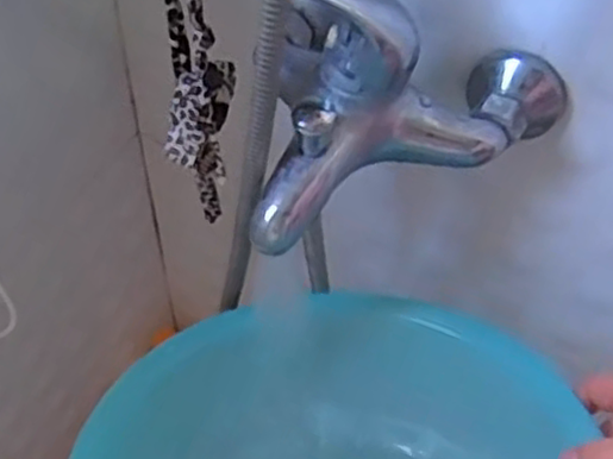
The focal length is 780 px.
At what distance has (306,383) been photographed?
0.569 meters

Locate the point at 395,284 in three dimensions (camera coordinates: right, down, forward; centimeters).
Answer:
(7.5, 5.0, 67.9)

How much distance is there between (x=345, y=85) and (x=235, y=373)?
22.2 centimetres

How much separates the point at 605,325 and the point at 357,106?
26.8 cm

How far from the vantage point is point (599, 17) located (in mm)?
441

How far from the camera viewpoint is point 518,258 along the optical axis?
59.3 centimetres

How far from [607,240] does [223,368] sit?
0.885 ft

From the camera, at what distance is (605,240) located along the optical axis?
21.18 inches

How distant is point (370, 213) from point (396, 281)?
0.237 feet

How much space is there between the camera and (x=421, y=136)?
1.537 ft

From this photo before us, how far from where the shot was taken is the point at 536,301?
0.611 m

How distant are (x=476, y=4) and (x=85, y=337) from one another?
1.746 ft

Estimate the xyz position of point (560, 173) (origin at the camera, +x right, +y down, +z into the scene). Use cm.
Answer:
(15.8, -3.2, 52.1)

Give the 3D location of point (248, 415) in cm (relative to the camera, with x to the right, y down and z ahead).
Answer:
(-4.3, 13.6, 55.3)

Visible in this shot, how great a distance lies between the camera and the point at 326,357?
56.9 centimetres

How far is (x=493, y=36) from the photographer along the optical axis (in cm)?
48.1

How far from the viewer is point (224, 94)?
459 millimetres

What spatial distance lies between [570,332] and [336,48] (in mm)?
307
